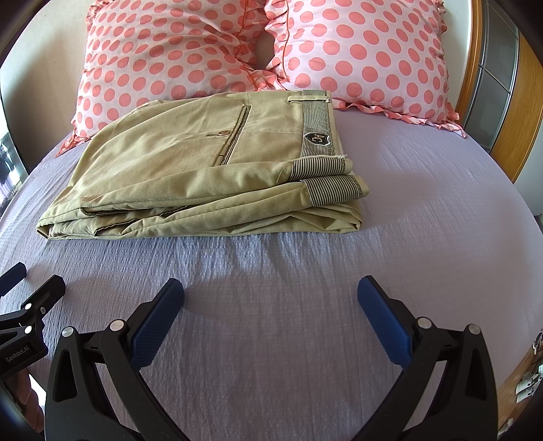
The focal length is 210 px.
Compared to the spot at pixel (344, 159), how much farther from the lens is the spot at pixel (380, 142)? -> 11.0 centimetres.
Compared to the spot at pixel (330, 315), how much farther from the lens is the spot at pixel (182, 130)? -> 10.0 centimetres.
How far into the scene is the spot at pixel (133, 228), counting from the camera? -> 11.2 centimetres.
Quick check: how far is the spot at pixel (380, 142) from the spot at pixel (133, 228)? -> 27.3 centimetres.
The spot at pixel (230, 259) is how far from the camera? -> 12.5 centimetres.
